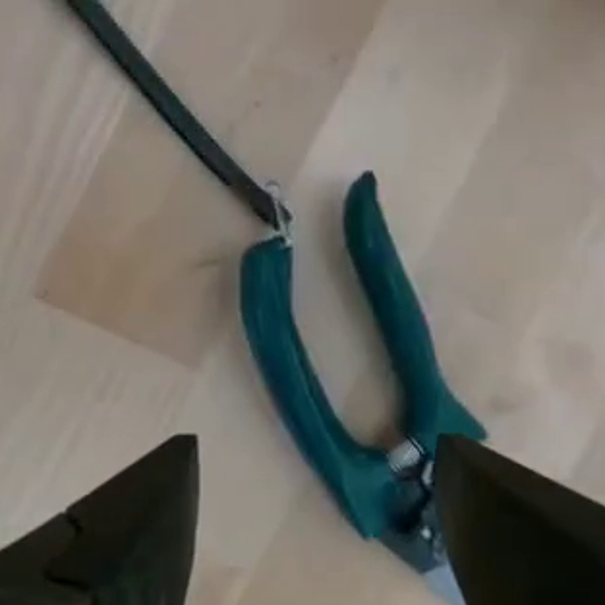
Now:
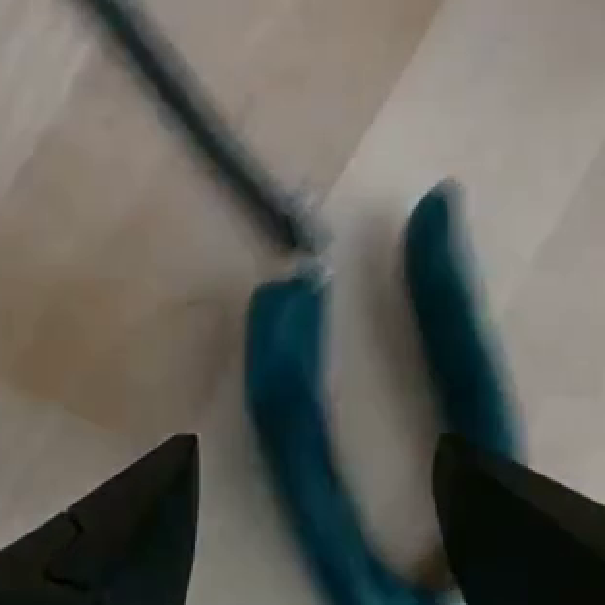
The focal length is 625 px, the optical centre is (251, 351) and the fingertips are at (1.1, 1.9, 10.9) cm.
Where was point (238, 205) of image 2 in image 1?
[229, 194]
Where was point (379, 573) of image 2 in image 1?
[346, 442]
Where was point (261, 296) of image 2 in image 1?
[249, 257]
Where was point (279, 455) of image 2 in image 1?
[266, 358]
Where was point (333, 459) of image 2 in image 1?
[307, 367]
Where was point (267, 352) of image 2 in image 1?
[255, 295]
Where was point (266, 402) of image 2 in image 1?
[256, 328]
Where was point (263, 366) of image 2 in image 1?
[253, 305]
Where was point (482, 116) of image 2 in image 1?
[399, 116]
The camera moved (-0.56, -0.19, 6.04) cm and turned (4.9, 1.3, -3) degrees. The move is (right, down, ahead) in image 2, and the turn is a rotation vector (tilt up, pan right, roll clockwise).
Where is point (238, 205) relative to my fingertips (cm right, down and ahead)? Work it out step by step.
In image 1: (229, 194)
Lens distortion: small
Corrected for the turn = (229, 194) rotated by (-4.9, -1.3, 3) degrees = (222, 248)
Parallax in y = 248 − 205 = 43 px
Pixels from centre = 248 − 351 = -103 px
Depth = (focal length × move down − pixels from centre × move ahead) ÷ parallax = (625 × (-0.19) − (-103) × 6.04) ÷ 43 = (-118.75 − (-622.12)) ÷ 43 = 503.37 ÷ 43 = 11.7 cm
Right of the camera = (x − centre x) × depth ÷ focal length = (238 − 251) × 11.7 ÷ 625 = -0.2 cm
Down from the camera = (y − centre y) × depth ÷ focal length = (205 − 351) × 11.7 ÷ 625 = -2.7 cm
From the fingertips = (right, down, depth) − fingertips = (-0.2, -2.7, 11.7) − (1.1, 1.9, 10.9) = (-1.3, -4.6, 0.8) cm
Between the fingers? no
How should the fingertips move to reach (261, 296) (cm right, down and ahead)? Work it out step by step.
In image 1: (249, 257)
Lens distortion: small
Corrected for the turn = (249, 257) rotated by (-4.9, -1.3, 3) degrees = (238, 311)
Parallax in x = 238 − 261 = -23 px
Pixels from centre = 238 − 251 = -13 px
Depth = (focal length × move right − pixels from centre × move ahead) ÷ parallax = (625 × (-0.56) − (-13) × 6.04) ÷ (-23) = (-350 − (-78.52)) ÷ (-23) = -271.48 ÷ (-23) = 11.8 cm
Right of the camera = (x − centre x) × depth ÷ focal length = (261 − 251) × 11.8 ÷ 625 = 0.2 cm
Down from the camera = (y − centre y) × depth ÷ focal length = (296 − 351) × 11.8 ÷ 625 = -1.0 cm
From the fingertips = (right, down, depth) − fingertips = (0.2, -1.0, 11.8) − (1.1, 1.9, 10.9) = (-0.9, -2.9, 0.9) cm
Between the fingers? no
